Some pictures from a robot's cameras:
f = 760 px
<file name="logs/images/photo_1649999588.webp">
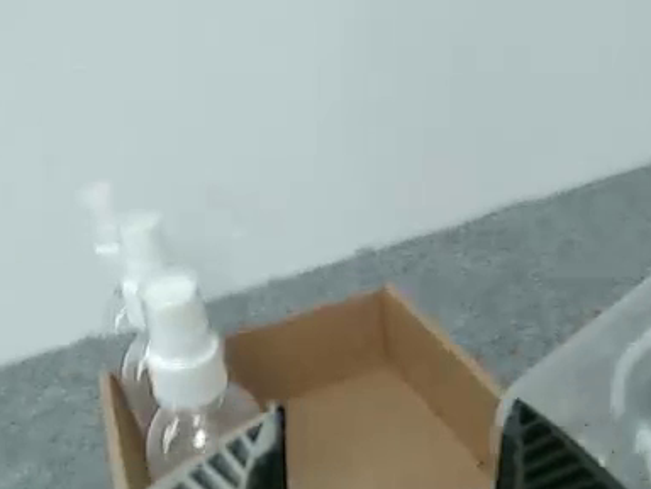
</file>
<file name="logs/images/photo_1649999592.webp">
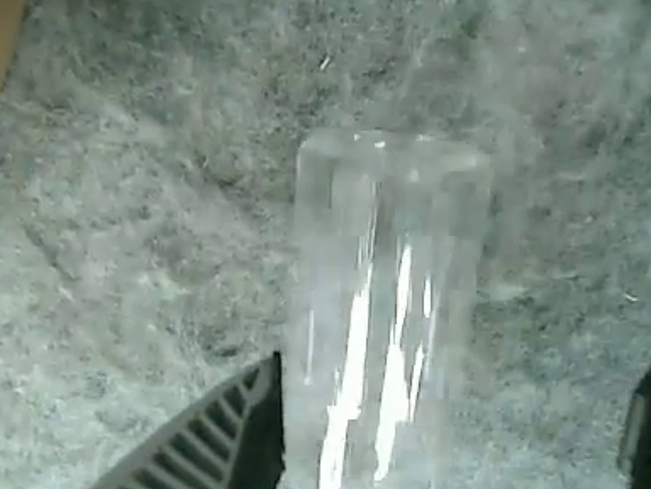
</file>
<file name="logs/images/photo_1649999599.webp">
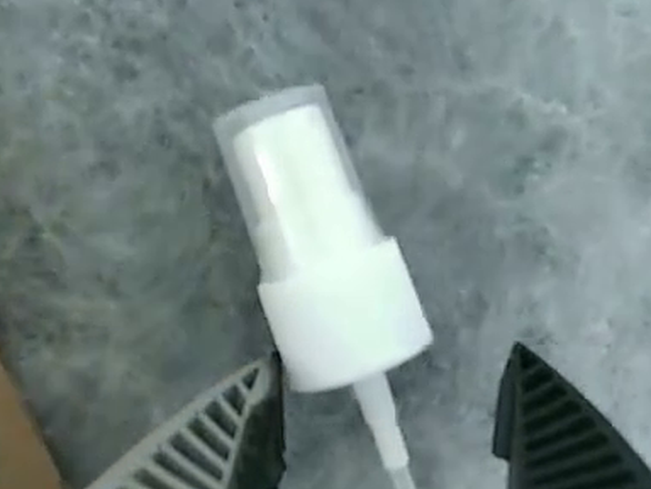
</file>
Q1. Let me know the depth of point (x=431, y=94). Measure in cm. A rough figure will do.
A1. 15

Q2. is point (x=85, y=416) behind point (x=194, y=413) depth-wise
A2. Yes.

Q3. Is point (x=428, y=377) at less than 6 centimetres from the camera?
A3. No.

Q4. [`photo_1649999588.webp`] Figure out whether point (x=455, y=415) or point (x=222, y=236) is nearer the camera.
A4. point (x=455, y=415)

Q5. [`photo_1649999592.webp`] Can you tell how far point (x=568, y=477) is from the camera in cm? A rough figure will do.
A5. 23

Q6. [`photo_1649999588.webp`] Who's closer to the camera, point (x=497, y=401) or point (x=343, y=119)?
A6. point (x=497, y=401)

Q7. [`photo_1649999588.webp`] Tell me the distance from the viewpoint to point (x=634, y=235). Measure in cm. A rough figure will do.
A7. 56

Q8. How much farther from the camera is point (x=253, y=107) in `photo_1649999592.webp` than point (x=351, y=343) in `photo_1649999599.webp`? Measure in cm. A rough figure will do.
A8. 7

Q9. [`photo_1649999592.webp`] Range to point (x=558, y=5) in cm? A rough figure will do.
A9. 18

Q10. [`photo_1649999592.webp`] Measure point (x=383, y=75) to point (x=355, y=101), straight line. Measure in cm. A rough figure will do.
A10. 1

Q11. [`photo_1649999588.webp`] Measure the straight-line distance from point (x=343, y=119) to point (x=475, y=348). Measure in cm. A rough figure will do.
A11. 19

